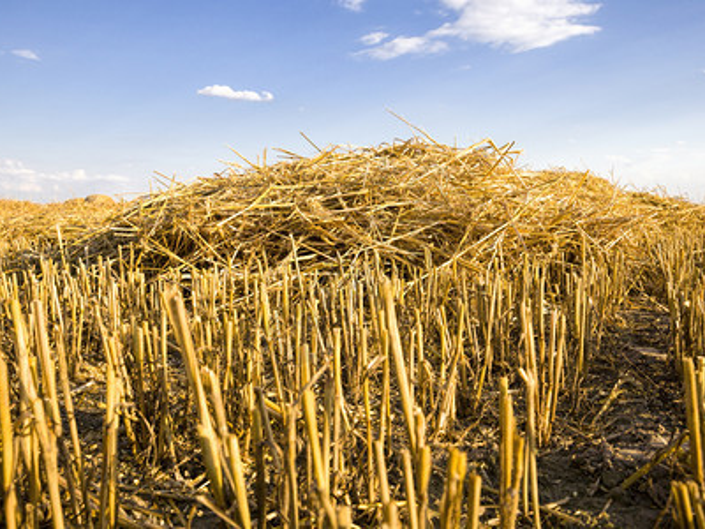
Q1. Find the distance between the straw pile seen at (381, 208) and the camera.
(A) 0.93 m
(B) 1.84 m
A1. B

